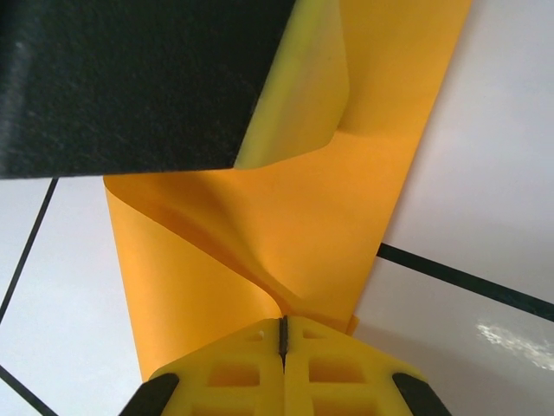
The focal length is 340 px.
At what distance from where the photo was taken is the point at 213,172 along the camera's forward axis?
0.379 ft

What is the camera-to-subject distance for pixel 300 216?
104 mm

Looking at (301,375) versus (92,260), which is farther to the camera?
(92,260)

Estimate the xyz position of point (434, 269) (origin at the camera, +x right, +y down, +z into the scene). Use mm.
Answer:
(42, 15, 90)

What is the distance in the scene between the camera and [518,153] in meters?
0.087

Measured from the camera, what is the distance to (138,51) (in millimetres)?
46

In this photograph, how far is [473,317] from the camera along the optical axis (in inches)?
3.35

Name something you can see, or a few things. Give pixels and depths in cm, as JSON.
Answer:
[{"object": "sheet", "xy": [286, 234], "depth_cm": 10.5}]

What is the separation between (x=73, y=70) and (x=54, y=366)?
13.0 centimetres

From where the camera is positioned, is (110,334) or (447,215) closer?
(447,215)

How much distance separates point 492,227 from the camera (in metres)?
0.087

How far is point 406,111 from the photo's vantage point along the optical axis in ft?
0.322

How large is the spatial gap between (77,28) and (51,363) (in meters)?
0.135

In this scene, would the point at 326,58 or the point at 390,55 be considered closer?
the point at 326,58

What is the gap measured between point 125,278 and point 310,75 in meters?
0.098

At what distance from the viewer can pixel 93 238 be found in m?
0.133

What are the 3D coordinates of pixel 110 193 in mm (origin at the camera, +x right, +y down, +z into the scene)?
(-61, -7, 124)
